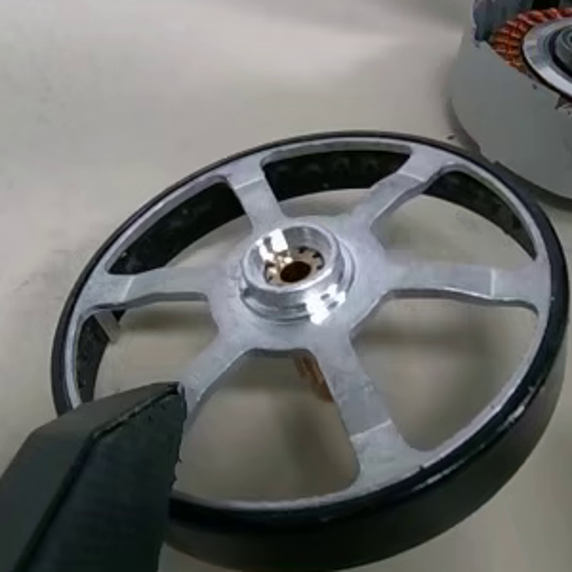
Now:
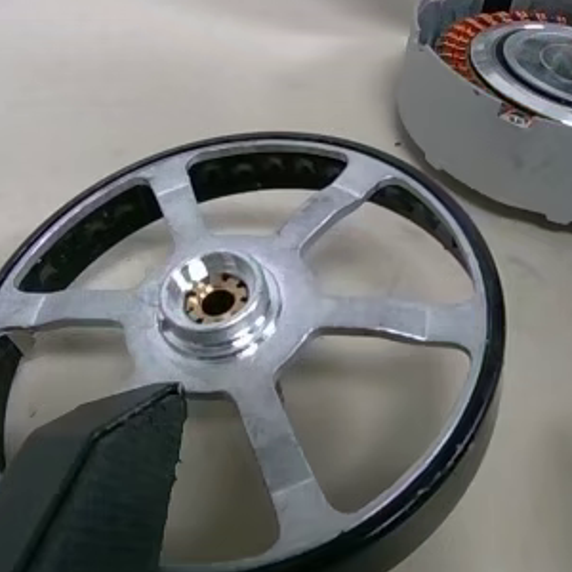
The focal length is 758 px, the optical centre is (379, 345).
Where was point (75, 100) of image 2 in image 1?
[142, 97]
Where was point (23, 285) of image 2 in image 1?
[112, 270]
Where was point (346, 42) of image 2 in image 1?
[397, 41]
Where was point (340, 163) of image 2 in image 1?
[403, 156]
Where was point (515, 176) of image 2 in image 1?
[571, 167]
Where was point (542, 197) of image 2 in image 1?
out of view
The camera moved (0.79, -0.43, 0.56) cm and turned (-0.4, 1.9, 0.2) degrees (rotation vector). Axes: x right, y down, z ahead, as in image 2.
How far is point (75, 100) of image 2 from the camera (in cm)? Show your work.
Match in image 1: (142, 97)
Lens distortion: small
Corrected for the turn = (142, 97) rotated by (0.4, -1.9, -0.2) degrees = (113, 89)
Disparity in x = 113 − 75 = 38 px
Pixels from centre = 113 − 379 = -266 px
Depth = (focal length × move right − pixels from centre × move ahead) ÷ disparity = (758 × 0.79 − (-266) × 0.56) ÷ 38 = (598.82 − (-148.96)) ÷ 38 = 747.78 ÷ 38 = 19.7 cm
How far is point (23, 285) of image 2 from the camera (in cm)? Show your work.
Match in image 1: (112, 270)
Lens distortion: small
Corrected for the turn = (112, 270) rotated by (0.4, -1.9, -0.2) degrees = (83, 265)
Disparity in x = 83 − 23 = 60 px
Pixels from centre = 83 − 379 = -296 px
Depth = (focal length × move right − pixels from centre × move ahead) ÷ disparity = (758 × 0.79 − (-296) × 0.56) ÷ 60 = (598.82 − (-165.76)) ÷ 60 = 764.58 ÷ 60 = 12.7 cm
